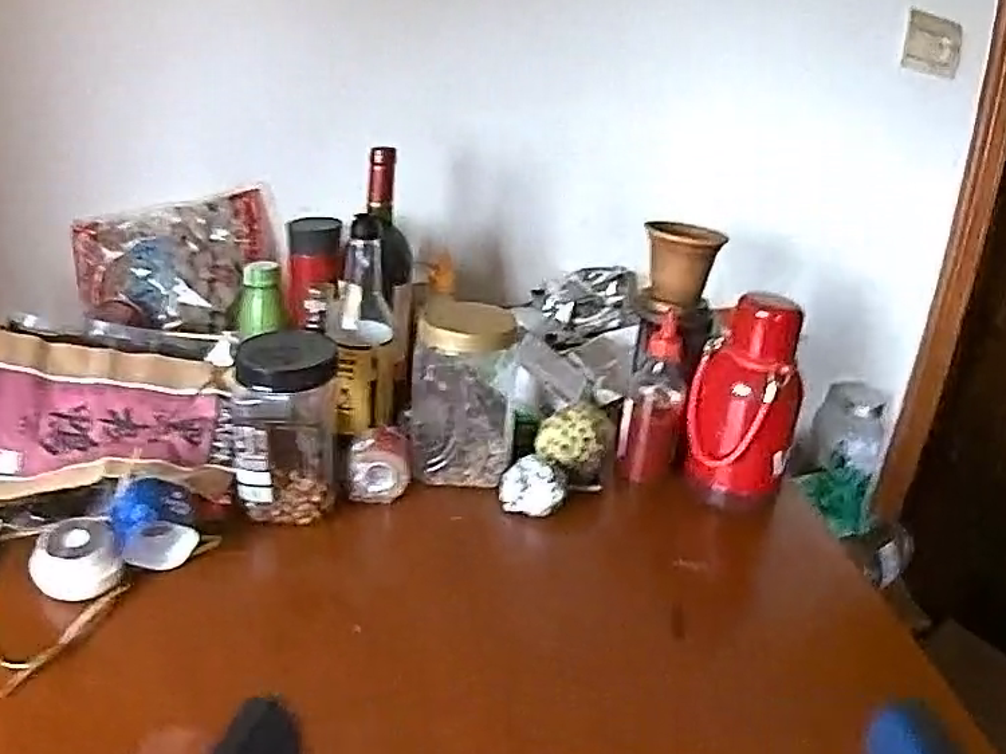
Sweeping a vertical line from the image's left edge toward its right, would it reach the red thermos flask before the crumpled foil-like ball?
no

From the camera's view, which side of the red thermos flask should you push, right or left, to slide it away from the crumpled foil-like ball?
left

